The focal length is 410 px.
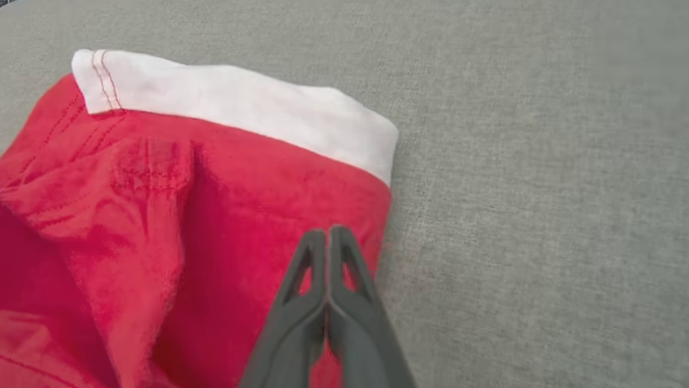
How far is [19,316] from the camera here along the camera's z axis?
5.30 inches

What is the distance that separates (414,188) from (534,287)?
5.5 centimetres

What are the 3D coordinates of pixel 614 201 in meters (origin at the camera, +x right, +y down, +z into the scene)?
(0.090, 0.002, 0.141)

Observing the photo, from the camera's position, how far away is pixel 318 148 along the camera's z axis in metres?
0.14

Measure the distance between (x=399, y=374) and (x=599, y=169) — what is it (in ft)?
0.40

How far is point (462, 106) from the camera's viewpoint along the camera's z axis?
0.18 metres

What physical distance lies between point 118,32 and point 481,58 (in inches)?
10.62

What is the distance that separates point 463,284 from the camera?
0.14 m

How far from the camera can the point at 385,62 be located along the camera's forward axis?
20.1cm

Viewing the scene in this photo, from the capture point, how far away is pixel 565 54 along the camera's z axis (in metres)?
0.17

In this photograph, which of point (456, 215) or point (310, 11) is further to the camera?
point (310, 11)

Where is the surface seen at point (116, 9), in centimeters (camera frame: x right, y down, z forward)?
(-18.8, -15.2, 33.0)

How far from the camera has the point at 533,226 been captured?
0.14 metres

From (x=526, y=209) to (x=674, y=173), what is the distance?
0.157 feet

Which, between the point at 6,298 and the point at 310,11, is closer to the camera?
the point at 6,298

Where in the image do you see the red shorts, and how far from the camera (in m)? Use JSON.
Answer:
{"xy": [121, 246], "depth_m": 0.131}

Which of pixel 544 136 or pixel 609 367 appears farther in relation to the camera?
pixel 544 136

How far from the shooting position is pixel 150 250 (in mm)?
127
